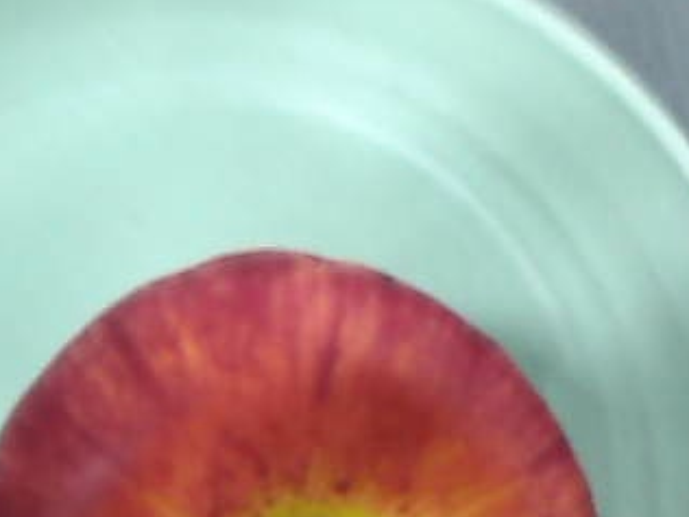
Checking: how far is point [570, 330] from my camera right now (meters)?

About 0.171 meters from the camera.

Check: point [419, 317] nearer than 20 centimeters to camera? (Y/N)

Y.

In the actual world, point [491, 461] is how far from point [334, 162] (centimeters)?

I get 10.6 centimeters.

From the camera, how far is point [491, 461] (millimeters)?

About 92 millimeters from the camera.

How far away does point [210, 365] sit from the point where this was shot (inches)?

Estimated at 3.5 inches.

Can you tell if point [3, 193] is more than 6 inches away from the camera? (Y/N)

Y.

